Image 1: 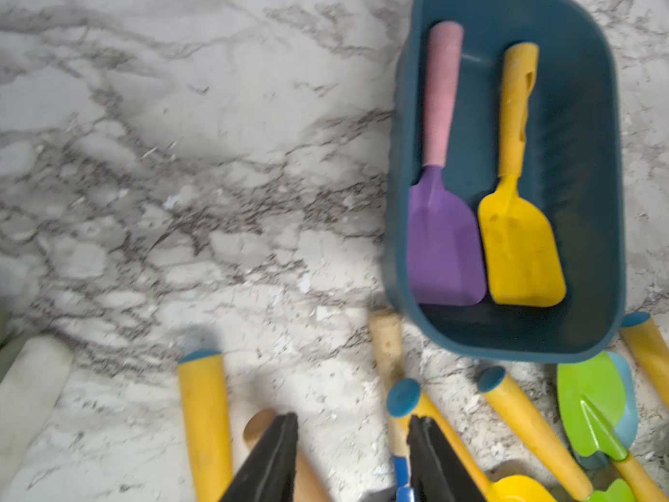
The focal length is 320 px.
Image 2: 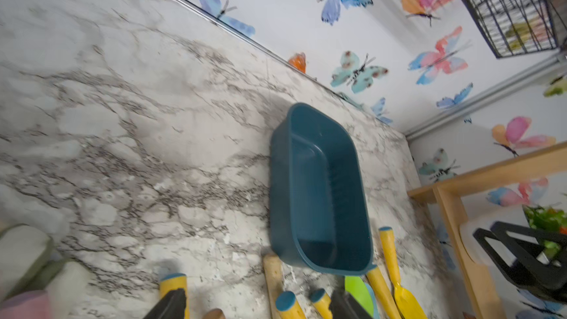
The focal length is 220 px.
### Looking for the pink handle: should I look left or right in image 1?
right

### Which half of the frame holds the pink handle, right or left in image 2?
left

